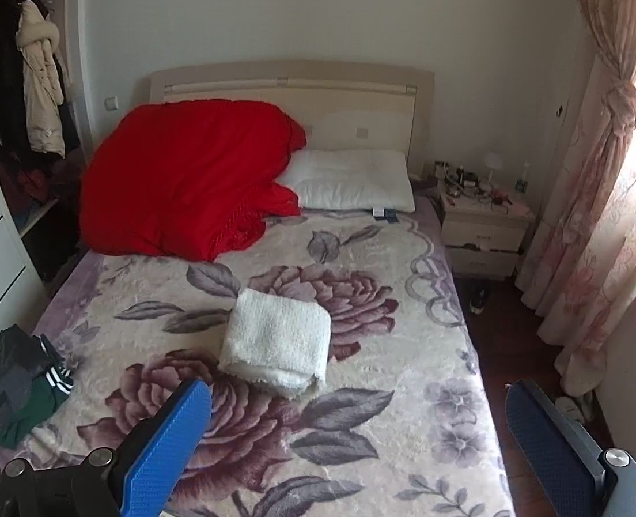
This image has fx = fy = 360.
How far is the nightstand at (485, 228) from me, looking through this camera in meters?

1.62

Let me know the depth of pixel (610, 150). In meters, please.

1.16

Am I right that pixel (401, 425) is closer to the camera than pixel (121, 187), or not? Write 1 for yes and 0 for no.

1

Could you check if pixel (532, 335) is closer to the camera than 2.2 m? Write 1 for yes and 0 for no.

1

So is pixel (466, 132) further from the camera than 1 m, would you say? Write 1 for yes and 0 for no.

1

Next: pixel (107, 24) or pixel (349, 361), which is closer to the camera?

pixel (349, 361)

